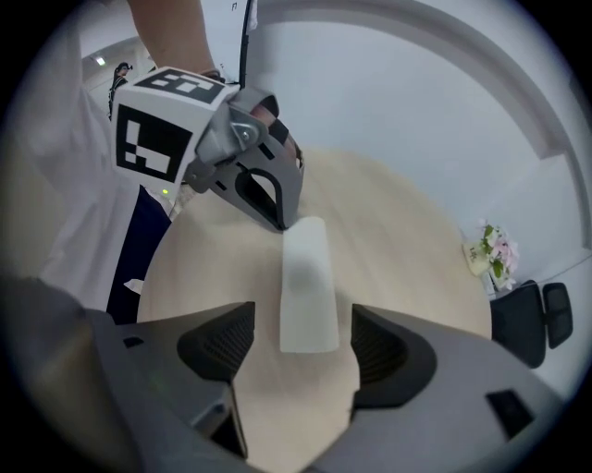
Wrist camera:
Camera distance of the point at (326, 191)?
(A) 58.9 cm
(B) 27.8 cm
(B)
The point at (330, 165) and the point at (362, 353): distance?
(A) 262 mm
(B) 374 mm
(B)
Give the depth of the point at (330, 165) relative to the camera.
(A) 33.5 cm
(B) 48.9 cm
(A)
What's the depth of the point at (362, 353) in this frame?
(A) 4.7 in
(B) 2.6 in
(B)
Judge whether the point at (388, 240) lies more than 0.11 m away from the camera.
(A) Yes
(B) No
(A)
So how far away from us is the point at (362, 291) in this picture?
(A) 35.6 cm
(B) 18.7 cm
(B)
